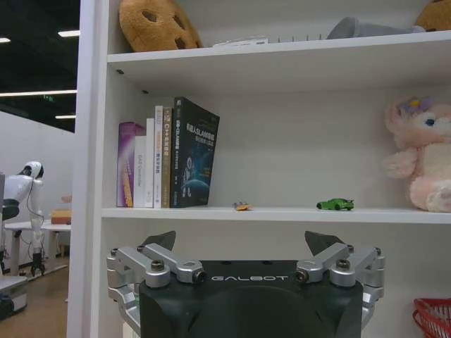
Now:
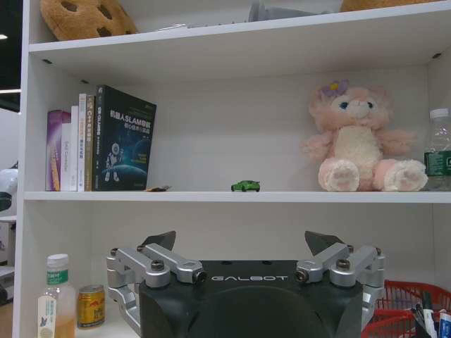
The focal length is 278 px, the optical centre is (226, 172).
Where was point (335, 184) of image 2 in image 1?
[442, 205]
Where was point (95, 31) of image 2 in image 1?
[173, 42]
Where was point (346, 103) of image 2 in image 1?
[432, 120]
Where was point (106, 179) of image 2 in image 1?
[183, 195]
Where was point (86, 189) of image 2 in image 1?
[163, 206]
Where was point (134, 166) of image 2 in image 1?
[202, 180]
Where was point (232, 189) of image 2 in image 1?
[319, 207]
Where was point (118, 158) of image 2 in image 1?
[191, 173]
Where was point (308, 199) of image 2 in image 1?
[416, 220]
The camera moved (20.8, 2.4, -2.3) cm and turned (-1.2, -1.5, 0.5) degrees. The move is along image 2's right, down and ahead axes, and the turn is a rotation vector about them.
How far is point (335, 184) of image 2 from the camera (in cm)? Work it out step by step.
Same point in image 1: (442, 205)
Lens distortion: small
With the camera's turn undone = (442, 205) rotated by (1.2, 1.5, -0.5) degrees = (454, 198)
Shift in x = 454 - 335 = 119 px
Pixels from centre = 454 - 226 = 228 px
Depth = (focal length * move right - pixels from centre * move ahead) / shift = (278 * 20.8 - 228 * (-2.3)) / 119 = (5782.4 - (-524.4)) / 119 = 6306.8 / 119 = 53.0 cm
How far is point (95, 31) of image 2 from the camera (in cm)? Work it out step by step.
Same point in image 1: (173, 42)
Lens distortion: small
With the camera's turn undone = (173, 42) rotated by (1.2, 1.5, -0.5) degrees = (179, 36)
Shift in x = 179 - 95 = 84 px
Pixels from centre = 179 - 226 = -47 px
Depth = (focal length * move right - pixels from centre * move ahead) / shift = (278 * 20.8 - (-47) * (-2.3)) / 84 = (5782.4 - 108.1) / 84 = 5674.3 / 84 = 67.6 cm
